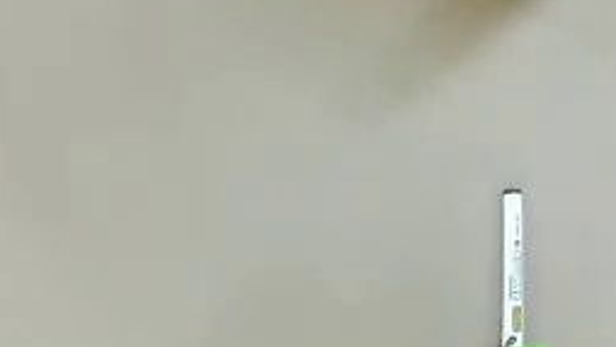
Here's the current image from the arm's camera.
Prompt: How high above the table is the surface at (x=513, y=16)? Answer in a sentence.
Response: The surface at (x=513, y=16) is 0.0 centimetres above the table.

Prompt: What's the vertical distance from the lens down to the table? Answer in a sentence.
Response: The camera is 49.9 centimetres above the table.

